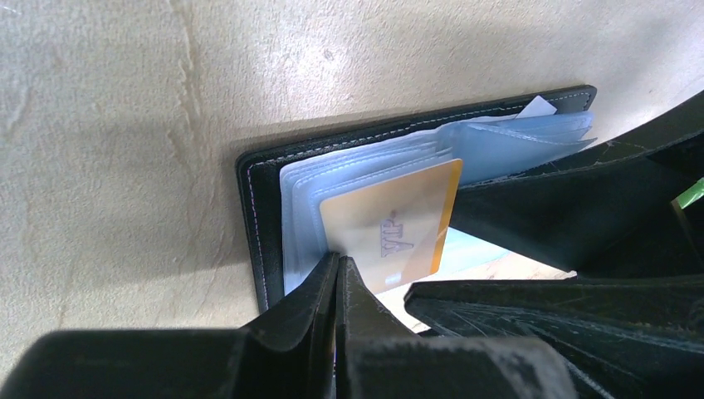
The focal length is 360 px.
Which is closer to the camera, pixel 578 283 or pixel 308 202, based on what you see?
pixel 578 283

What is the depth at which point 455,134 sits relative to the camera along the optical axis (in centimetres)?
13.1

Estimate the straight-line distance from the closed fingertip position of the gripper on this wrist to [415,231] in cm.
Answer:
3.6

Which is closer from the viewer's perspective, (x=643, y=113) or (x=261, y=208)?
(x=261, y=208)

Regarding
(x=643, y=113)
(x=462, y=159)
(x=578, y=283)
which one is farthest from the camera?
(x=643, y=113)

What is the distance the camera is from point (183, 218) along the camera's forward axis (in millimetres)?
112

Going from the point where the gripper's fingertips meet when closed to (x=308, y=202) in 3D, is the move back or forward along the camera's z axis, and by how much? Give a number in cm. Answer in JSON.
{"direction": "back", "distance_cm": 2.8}

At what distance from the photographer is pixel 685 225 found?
4.87 inches

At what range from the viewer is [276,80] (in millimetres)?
96

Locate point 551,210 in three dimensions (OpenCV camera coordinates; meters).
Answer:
(0.077, 0.003, 0.142)

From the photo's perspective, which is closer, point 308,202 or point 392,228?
point 308,202

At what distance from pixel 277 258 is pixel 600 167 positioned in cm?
12.1

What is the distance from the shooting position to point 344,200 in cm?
12.6

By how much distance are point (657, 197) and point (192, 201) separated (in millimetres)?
159

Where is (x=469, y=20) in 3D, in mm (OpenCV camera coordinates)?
(35, -57, 110)

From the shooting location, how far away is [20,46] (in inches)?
2.71

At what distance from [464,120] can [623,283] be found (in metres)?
0.072

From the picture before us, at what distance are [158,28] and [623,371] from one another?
0.146 m

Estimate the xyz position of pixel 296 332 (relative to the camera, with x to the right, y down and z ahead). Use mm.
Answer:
(-12, 26, 71)

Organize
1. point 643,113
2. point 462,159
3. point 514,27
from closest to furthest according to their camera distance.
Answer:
point 514,27
point 462,159
point 643,113

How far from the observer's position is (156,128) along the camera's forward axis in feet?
0.296

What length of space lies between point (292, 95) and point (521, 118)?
0.305ft

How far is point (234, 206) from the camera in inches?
4.63

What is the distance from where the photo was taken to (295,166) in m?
0.110

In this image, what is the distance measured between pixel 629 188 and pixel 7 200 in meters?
0.187

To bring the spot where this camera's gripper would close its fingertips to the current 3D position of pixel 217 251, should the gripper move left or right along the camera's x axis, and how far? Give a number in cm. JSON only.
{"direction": "left", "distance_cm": 4.2}

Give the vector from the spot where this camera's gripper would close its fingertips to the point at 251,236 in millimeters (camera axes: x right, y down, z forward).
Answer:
(-28, -13, -26)
